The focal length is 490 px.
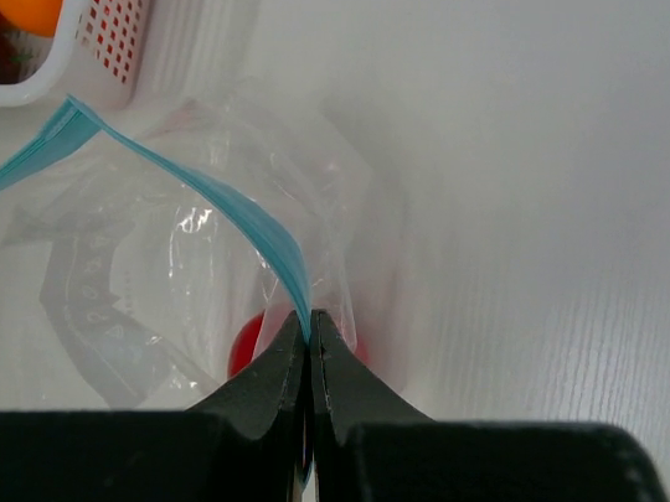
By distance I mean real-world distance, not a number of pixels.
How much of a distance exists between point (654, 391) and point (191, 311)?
0.286 m

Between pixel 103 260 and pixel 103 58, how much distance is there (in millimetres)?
147

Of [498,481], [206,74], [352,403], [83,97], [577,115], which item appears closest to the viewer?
[498,481]

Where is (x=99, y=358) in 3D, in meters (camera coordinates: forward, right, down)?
(0.357, -0.176, 0.081)

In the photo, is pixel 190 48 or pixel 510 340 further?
pixel 190 48

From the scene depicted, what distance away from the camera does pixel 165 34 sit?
0.386 m

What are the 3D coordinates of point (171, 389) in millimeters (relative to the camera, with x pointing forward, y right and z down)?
(337, -115, 98)

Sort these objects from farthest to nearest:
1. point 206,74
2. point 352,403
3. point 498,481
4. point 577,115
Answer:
point 206,74 → point 577,115 → point 352,403 → point 498,481

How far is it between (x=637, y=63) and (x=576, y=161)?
0.068m

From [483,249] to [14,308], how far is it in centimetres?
37.1

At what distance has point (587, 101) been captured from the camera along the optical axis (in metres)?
0.295

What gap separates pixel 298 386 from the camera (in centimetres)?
9.0

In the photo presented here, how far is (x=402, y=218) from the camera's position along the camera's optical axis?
316 mm

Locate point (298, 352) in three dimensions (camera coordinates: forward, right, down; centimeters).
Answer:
(10.7, -0.8, 2.2)

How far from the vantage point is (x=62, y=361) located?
14.58 inches

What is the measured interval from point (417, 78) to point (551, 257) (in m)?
0.144

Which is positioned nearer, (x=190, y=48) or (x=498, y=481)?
(x=498, y=481)

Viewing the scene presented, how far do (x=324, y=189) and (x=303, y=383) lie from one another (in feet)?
0.817

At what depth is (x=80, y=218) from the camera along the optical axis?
1.242 ft

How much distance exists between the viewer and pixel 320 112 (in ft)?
1.119

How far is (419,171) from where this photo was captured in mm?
317

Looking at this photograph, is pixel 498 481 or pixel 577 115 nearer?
pixel 498 481

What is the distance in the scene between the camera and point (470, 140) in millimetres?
311
